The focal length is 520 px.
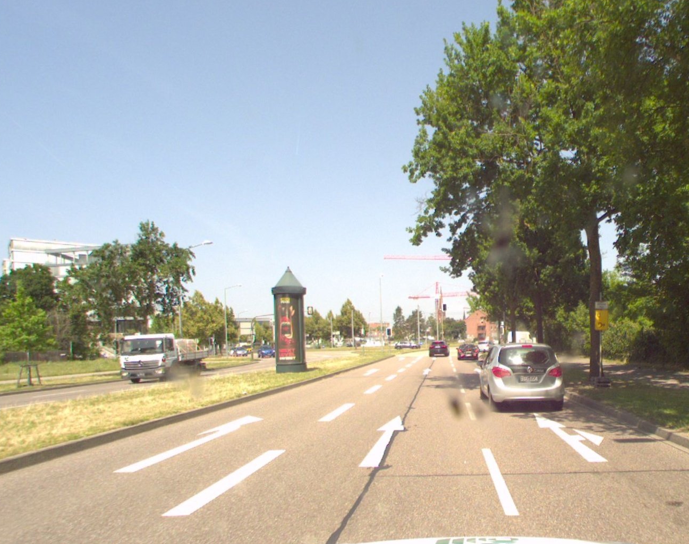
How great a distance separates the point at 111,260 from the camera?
38288mm

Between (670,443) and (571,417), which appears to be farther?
(571,417)

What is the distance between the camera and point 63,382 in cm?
3480

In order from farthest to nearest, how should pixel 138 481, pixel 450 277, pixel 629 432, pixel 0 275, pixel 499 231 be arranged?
pixel 0 275, pixel 499 231, pixel 450 277, pixel 629 432, pixel 138 481

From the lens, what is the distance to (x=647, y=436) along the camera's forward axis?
7.16m

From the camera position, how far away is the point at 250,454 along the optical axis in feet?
24.7

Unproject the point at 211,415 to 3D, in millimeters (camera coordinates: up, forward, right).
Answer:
(-3170, 12163, -2828)

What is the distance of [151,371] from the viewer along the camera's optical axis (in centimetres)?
3011

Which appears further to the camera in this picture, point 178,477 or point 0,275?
point 0,275

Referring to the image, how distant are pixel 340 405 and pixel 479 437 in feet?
19.2

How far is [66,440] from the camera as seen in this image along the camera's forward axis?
8663mm

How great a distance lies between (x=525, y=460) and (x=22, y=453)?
667cm

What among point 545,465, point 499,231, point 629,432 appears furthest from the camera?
point 499,231

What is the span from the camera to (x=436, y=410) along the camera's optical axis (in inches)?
455

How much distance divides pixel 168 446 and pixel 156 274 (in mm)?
31972

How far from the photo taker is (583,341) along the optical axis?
112 ft

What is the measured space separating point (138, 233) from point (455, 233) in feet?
88.6

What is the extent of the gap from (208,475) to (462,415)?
19.3ft

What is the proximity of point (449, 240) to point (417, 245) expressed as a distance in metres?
1.26

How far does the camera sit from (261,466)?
22.3ft

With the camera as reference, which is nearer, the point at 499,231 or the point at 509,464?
the point at 509,464

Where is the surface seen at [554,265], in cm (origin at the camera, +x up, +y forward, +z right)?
(46, 2386, 1022)

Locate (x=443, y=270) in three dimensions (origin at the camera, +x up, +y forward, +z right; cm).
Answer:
(8, 1922, 377)
